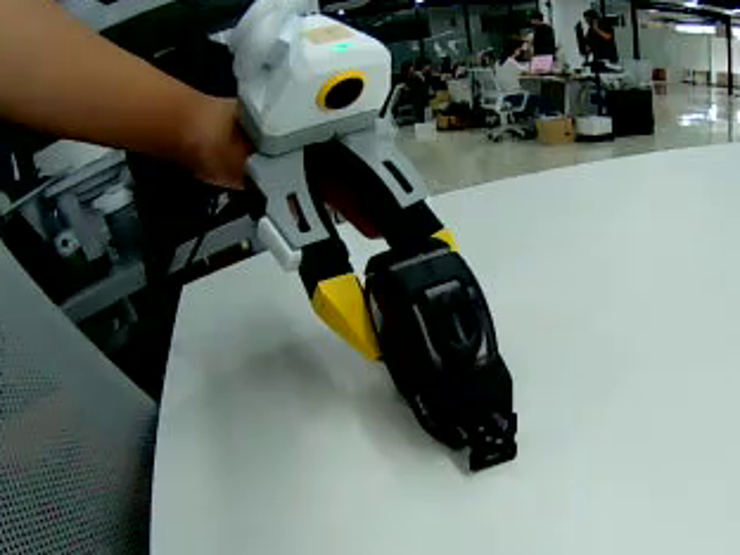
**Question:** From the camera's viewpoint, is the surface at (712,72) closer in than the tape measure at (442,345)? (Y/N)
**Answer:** N.

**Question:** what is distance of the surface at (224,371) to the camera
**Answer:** 36.2 cm.

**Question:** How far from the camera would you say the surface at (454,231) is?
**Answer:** 51.5 cm.

